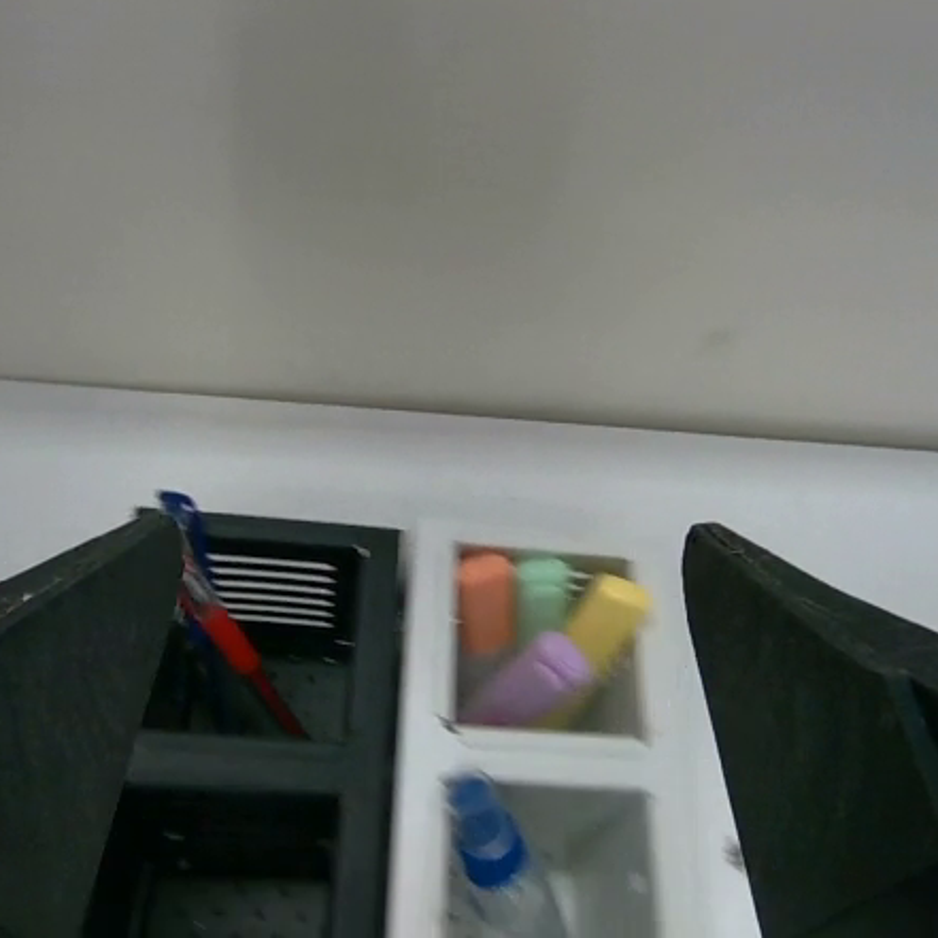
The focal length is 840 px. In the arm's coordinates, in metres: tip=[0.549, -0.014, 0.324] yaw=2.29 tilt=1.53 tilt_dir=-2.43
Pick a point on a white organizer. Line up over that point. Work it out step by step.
White organizer: pixel (420, 726)
Going straight down, the gripper lands at: (359, 785)
Offset right in the image ~ 0.020 m
Offset up in the image ~ 0.021 m
Image right, in the arm's axes = (cos(yaw), sin(yaw)) = (cos(2.29), sin(2.29)) = (-0.659, 0.752)
Image up, in the arm's axes = (-sin(yaw), cos(yaw)) = (-0.752, -0.659)
Move = offset right * image right + offset up * image up = 0.020 * (-0.659, 0.752) + 0.021 * (-0.752, -0.659) = (-0.029, 0.001) m
Target = tip + move = (0.549, -0.014) + (-0.029, 0.001) = (0.520, -0.013) m
Length of the move = sqrt((-0.029)**2 + 0.001**2) = 0.029 m
Lined up already (within 0.02 m)? 0.029 >= 0.02, so no
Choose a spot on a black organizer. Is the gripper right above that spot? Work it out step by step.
Black organizer: pixel (264, 541)
Going straight down, the gripper lands at: (359, 785)
Offset right in the image ~ -0.044 m
Offset up in the image ~ 0.089 m
Image right, in the arm's axes = (cos(yaw), sin(yaw)) = (cos(2.29), sin(2.29)) = (-0.659, 0.752)
Image up, in the arm's axes = (-sin(yaw), cos(yaw)) = (-0.752, -0.659)
Move = offset right * image right + offset up * image up = -0.044 * (-0.659, 0.752) + 0.089 * (-0.752, -0.659) = (-0.038, -0.092) m
Target = tip + move = (0.549, -0.014) + (-0.038, -0.092) = (0.511, -0.106) m
Length of the move = sqrt((-0.038)**2 + (-0.092)**2) = 0.100 m
Lined up (within 0.02 m)? 0.100 >= 0.02, so no
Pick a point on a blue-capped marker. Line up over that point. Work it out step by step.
Blue-capped marker: pixel (483, 843)
Going straight down, the gripper lands at: (359, 785)
Offset right in the image ~ 0.044 m
Offset up in the image ~ -0.016 m
Image right, in the arm's axes = (cos(yaw), sin(yaw)) = (cos(2.29), sin(2.29)) = (-0.659, 0.752)
Image up, in the arm's axes = (-sin(yaw), cos(yaw)) = (-0.752, -0.659)
Move = offset right * image right + offset up * image up = 0.044 * (-0.659, 0.752) + (-0.016) * (-0.752, -0.659) = (-0.017, 0.044) m
Target = tip + move = (0.549, -0.014) + (-0.017, 0.044) = (0.532, 0.030) m
Length of the move = sqrt((-0.017)**2 + 0.044**2) = 0.047 m
Lined up already (within 0.02 m)? 0.047 >= 0.02, so no
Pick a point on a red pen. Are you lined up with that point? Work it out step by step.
Red pen: pixel (232, 651)
Going straight down, the gripper lands at: (359, 785)
Offset right in the image ~ -0.052 m
Offset up in the image ~ 0.054 m
Image right, in the arm's axes = (cos(yaw), sin(yaw)) = (cos(2.29), sin(2.29)) = (-0.659, 0.752)
Image up, in the arm's axes = (-sin(yaw), cos(yaw)) = (-0.752, -0.659)
Move = offset right * image right + offset up * image up = -0.052 * (-0.659, 0.752) + 0.054 * (-0.752, -0.659) = (-0.006, -0.075) m
Target = tip + move = (0.549, -0.014) + (-0.006, -0.075) = (0.543, -0.089) m
Length of the move = sqrt((-0.006)**2 + (-0.075)**2) = 0.075 m
Lined up (within 0.02 m)? 0.075 >= 0.02, so no
